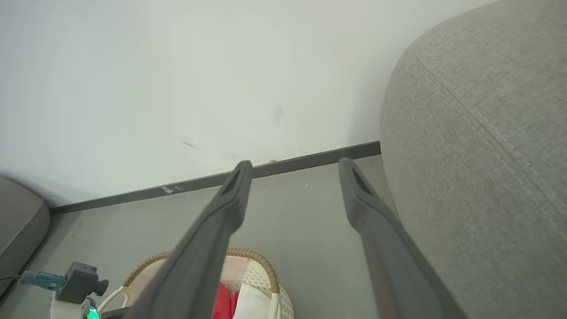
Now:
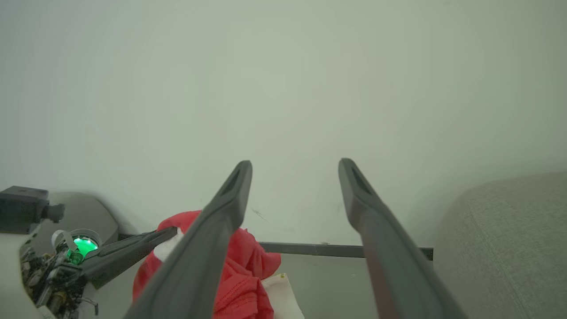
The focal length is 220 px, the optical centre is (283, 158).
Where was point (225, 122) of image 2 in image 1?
[95, 23]
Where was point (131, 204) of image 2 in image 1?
[43, 171]
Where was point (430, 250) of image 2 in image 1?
[376, 143]
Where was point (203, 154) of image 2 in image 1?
[90, 81]
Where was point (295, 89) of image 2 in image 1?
out of view
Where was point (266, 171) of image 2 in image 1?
[178, 87]
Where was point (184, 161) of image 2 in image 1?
[72, 98]
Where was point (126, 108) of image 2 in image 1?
out of view
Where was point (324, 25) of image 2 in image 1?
out of view
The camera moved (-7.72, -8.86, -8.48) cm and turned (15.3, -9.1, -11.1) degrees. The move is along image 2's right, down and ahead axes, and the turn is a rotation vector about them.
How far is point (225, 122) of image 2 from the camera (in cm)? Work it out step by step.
Match in image 1: (95, 23)
Lens distortion: too large to triangulate
Depth by eye ~ 55.5 cm
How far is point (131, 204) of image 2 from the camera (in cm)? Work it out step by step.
Match in image 1: (43, 171)
Lens distortion: too large to triangulate
Depth by eye ~ 88.5 cm
